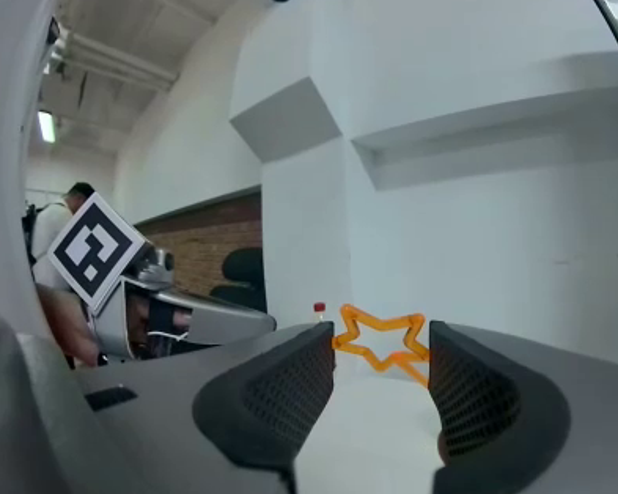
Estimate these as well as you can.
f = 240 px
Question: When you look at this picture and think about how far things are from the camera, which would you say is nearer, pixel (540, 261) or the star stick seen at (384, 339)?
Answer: pixel (540, 261)

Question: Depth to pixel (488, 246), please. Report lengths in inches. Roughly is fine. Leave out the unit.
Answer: 21

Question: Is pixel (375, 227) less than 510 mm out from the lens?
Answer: no

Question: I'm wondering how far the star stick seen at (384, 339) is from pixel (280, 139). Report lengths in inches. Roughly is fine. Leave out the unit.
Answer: 29

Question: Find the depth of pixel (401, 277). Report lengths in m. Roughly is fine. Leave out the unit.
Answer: 0.73

